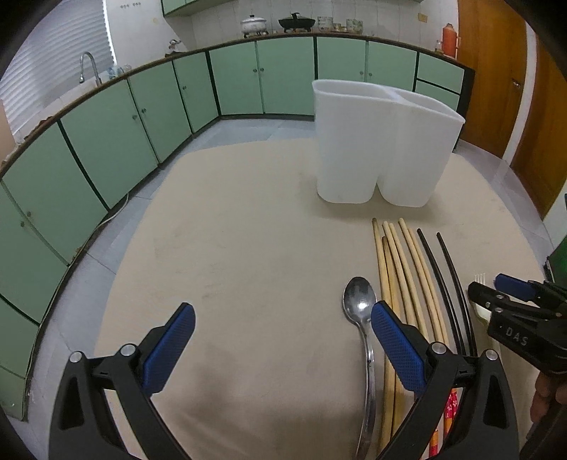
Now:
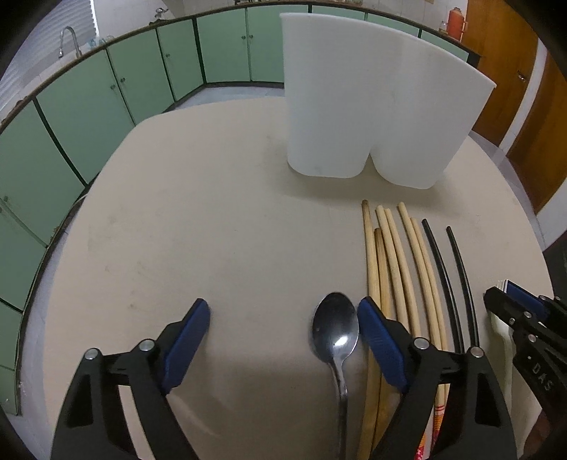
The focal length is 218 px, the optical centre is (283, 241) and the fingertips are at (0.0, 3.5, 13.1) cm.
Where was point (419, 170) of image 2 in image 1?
[413, 192]
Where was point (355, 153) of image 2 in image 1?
[365, 185]
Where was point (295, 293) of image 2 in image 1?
[329, 281]
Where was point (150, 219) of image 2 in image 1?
[212, 234]
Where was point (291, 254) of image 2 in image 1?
[324, 256]
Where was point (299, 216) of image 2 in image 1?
[328, 231]
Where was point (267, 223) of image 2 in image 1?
[305, 236]
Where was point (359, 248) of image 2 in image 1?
[372, 251]
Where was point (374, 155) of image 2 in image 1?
[379, 184]
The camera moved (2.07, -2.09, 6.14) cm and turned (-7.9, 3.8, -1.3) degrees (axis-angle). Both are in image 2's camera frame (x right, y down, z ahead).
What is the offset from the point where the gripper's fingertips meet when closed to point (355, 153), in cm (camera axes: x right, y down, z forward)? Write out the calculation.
Match in image 1: (365, 185)
Lens distortion: too large to triangulate
Depth ≈ 14.7 cm
Right of the camera ≈ 5.3 cm
Down from the camera ≈ -6.6 cm
Offset = (right, down, depth) - fingertips = (5.3, -6.6, 14.7) - (0.0, 3.5, 13.1) = (5.3, -10.1, 1.6) cm
If I closed now, would that point be between the fingertips? no
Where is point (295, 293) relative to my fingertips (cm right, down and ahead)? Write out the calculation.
Match in image 1: (329, 281)
Lens distortion: small
With the camera's turn undone = (329, 281) rotated by (7.9, -3.8, 1.3) degrees = (313, 251)
Disparity in y = 251 - 293 = -42 px
Pixels from centre = 251 - 241 = 10 px
Depth = (focal length · move down - pixels from centre · move ahead) / disparity = (218 · (-2.09) - 10 · 6.14) / (-42) = (-455.62 - 61.4) / (-42) = -517.02 / (-42) = 12.3 cm
Right of the camera = (x - centre x) · depth / focal length = (295 - 283) · 12.3 / 218 = 0.7 cm
Down from the camera = (y - centre y) · depth / focal length = (293 - 241) · 12.3 / 218 = 2.9 cm
Offset = (right, down, depth) - fingertips = (0.7, 2.9, 12.3) - (0.0, 3.5, 13.1) = (0.7, -0.6, -0.8) cm
If I closed now, would that point be between the fingertips? yes
